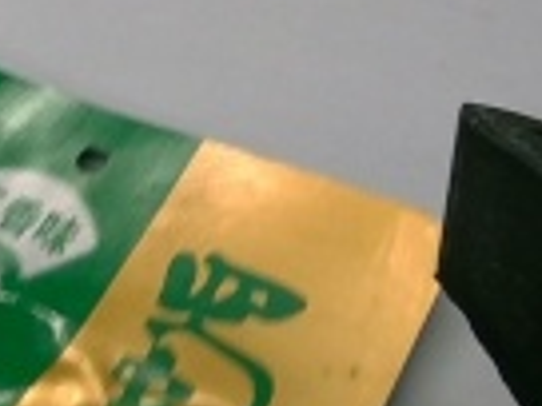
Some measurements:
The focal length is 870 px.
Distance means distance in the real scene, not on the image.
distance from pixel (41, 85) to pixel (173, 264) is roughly 8.1 centimeters
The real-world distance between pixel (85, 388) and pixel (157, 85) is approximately 9.1 centimeters.
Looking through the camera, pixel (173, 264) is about 17.5 centimeters away.
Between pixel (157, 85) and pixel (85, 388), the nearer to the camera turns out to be pixel (85, 388).
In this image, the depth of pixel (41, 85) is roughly 22.8 centimeters.
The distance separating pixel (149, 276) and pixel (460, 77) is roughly 9.2 centimeters.
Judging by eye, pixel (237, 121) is 21.3 centimeters from the camera.
